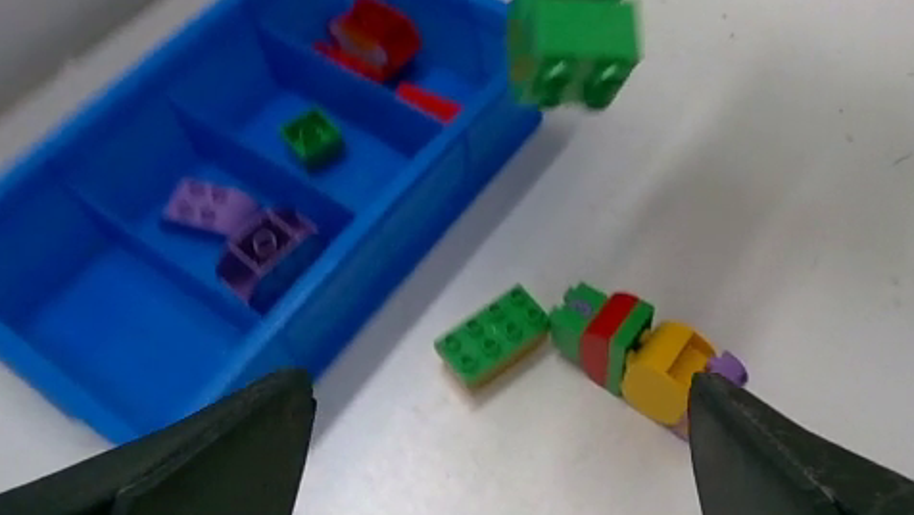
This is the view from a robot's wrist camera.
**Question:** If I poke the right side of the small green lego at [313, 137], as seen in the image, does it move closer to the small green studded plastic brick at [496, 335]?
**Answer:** no

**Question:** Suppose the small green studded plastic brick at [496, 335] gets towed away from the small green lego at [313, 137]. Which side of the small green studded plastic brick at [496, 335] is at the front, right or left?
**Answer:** right

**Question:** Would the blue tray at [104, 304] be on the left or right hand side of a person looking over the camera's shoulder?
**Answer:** left

